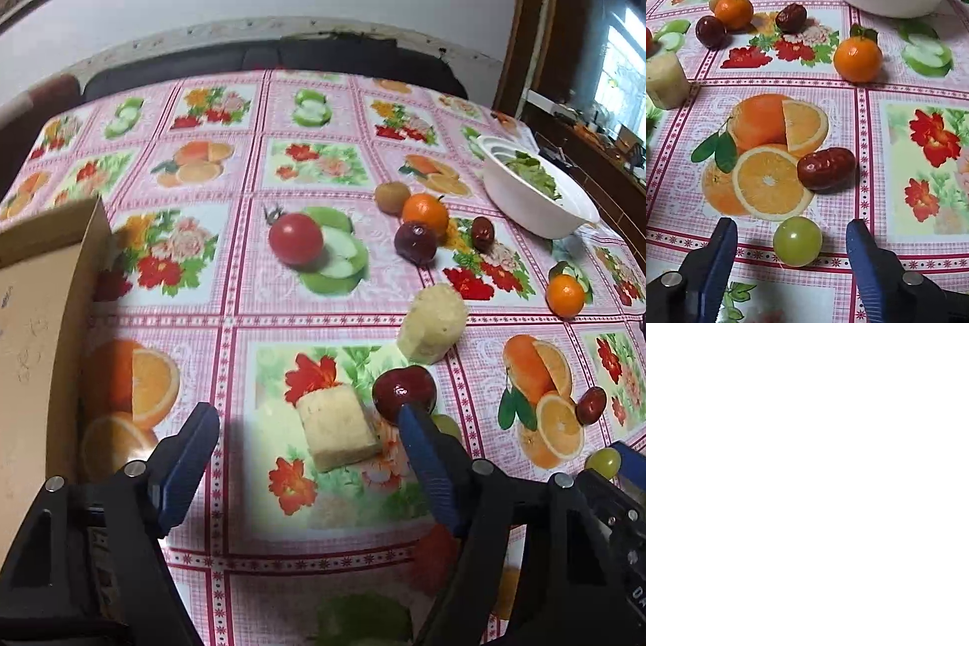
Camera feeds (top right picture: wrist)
The green grape at (798, 241) has a depth from the camera of 11.4 centimetres.
The actual length of the red date at (826, 168) is close to 3.1 centimetres.
The breadth of the green grape at (798, 241) is about 2.1 centimetres.
